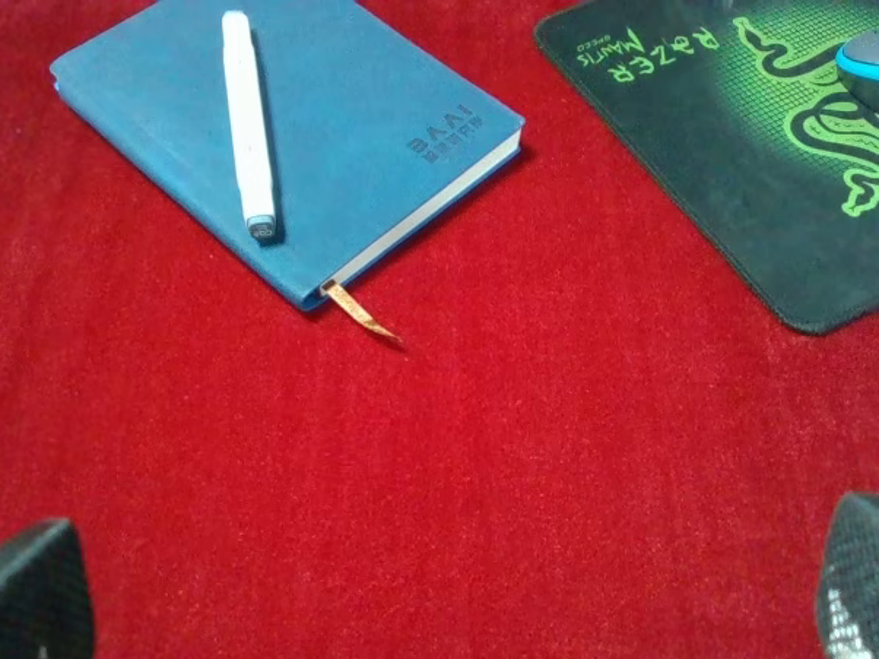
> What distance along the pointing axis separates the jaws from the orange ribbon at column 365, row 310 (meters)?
0.282 m.
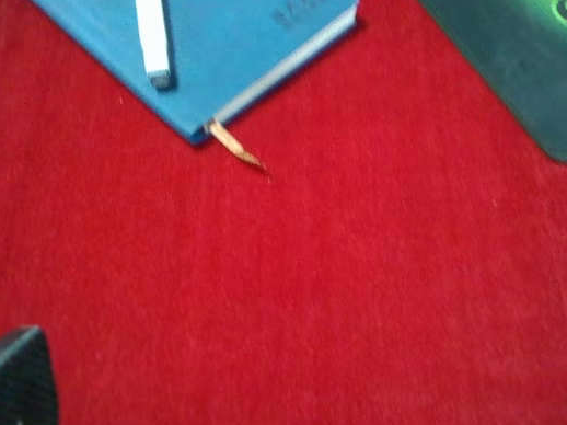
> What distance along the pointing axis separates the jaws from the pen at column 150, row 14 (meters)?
0.338 m.
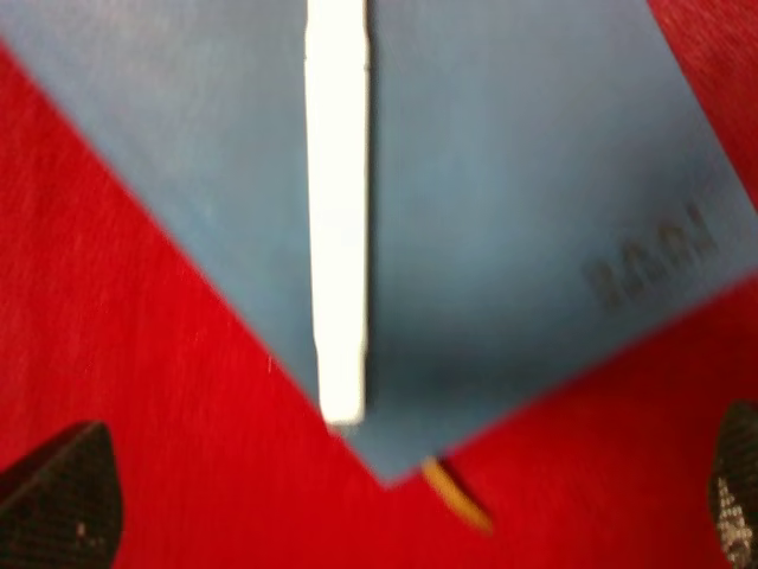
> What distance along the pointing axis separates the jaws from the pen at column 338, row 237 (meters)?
0.104 m.
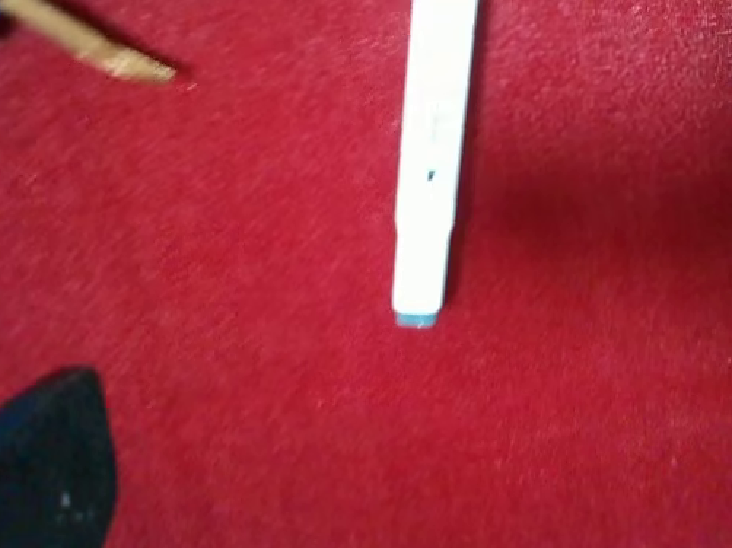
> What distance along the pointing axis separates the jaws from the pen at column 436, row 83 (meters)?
0.122 m.
